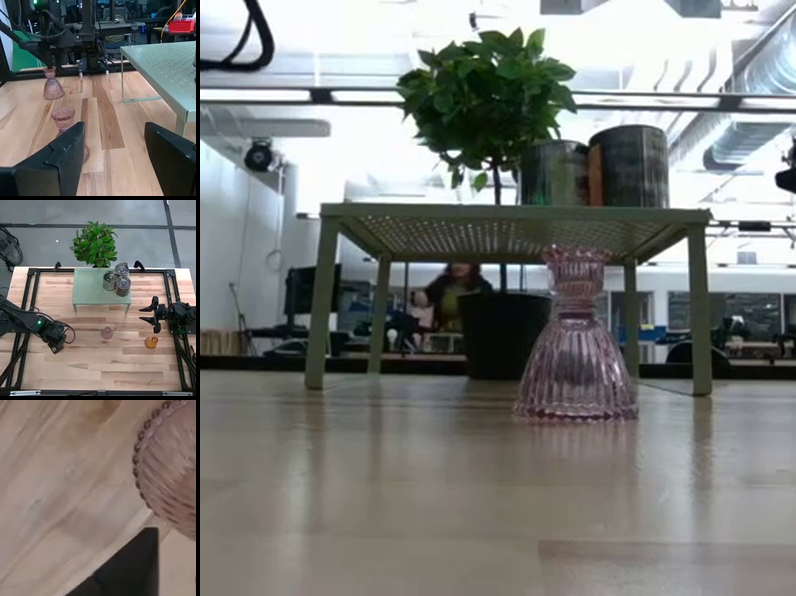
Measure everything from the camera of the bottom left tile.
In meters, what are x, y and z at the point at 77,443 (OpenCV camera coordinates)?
(-0.009, -0.025, 0.179)

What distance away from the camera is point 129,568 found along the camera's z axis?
7.7 cm

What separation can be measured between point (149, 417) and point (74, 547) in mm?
77

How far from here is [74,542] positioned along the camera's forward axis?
0.657 feet

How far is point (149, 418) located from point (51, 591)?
0.108m

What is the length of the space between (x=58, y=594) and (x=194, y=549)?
77mm

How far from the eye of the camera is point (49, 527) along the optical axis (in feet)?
0.648

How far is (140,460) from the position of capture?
17.2cm

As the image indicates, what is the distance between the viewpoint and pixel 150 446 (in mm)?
164

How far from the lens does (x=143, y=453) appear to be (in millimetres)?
168

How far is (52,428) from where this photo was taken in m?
0.177

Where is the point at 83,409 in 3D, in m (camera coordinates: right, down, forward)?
(-0.006, -0.040, 0.172)

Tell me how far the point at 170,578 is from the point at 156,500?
0.207ft

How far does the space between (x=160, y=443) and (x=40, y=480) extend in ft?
0.204

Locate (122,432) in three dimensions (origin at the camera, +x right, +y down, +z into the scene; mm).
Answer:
(12, -30, 175)

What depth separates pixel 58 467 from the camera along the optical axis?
0.184m

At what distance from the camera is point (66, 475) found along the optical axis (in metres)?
0.186

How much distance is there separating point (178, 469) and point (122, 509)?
0.050 metres
